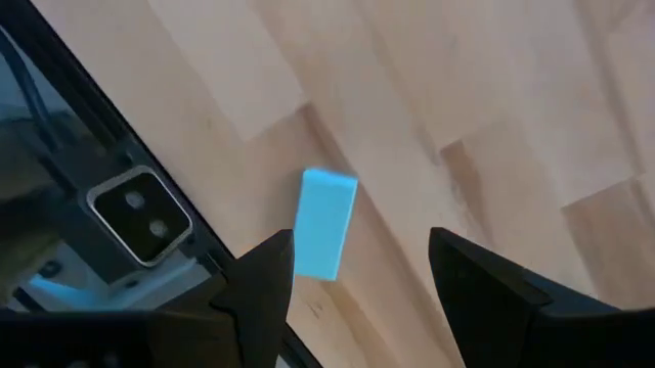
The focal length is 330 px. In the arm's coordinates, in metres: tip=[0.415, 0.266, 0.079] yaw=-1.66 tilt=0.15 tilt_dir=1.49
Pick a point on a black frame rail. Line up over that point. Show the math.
Black frame rail: at (94, 100)
Going straight down, the gripper lands at: (374, 170)
Error right in the image ≈ -0.153 m
Error up in the image ≈ 0.035 m
Image right, in the arm's axes = (cos(yaw), sin(yaw)) = (cos(-1.66), sin(-1.66)) = (-0.089, -0.996)
Image up, in the arm's axes = (-sin(yaw), cos(yaw)) = (0.996, -0.089)
Move = error right × image right + error up × image up = -0.153 × (-0.089, -0.996) + 0.035 × (0.996, -0.089) = (0.048, 0.149) m
Goal = tip + move = (0.415, 0.266) + (0.048, 0.149) = (0.463, 0.415) m
Distance to move = √(0.048² + 0.149²) = 0.157 m
Already lined up (within 0.02 m)? 0.157 ≥ 0.02, so no
